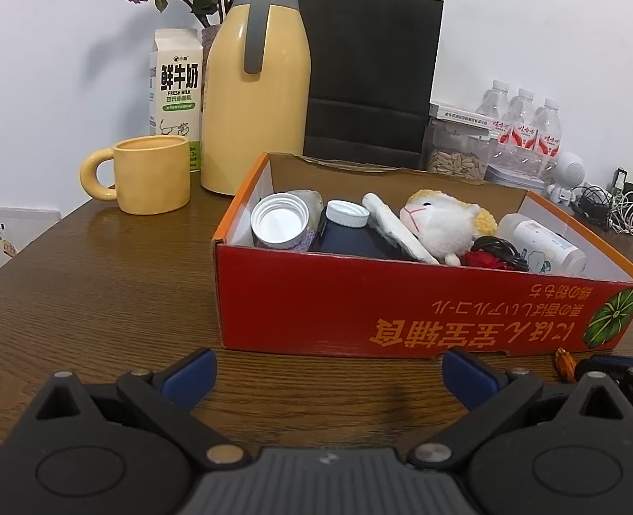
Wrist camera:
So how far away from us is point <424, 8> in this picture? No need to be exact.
That's 0.43 m.
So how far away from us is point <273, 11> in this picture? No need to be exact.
That's 0.35 m.
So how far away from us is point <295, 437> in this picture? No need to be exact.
That's 0.16 m.
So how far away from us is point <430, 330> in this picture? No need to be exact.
That's 0.20 m.
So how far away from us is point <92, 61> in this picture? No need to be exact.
That's 0.57 m.
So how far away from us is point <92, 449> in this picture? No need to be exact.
That's 0.05 m.
